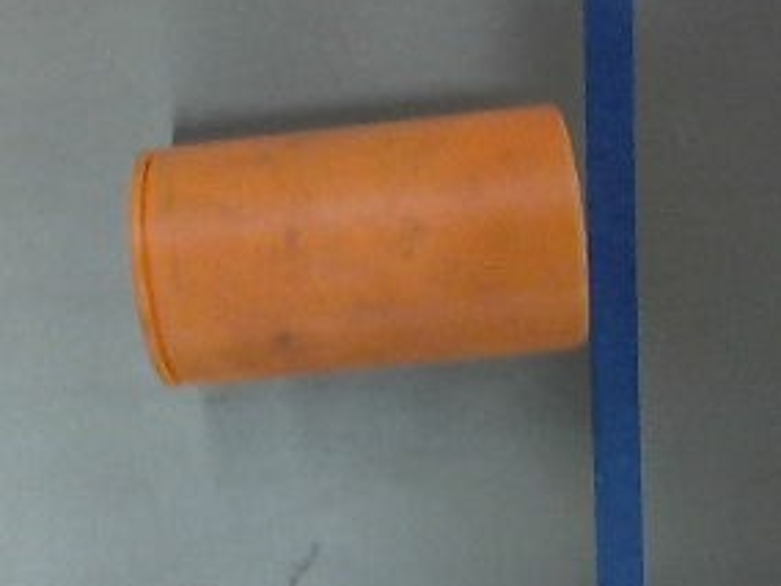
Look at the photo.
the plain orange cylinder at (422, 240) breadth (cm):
4.4
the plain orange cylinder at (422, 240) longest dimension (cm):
7.9
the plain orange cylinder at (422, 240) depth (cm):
22.2
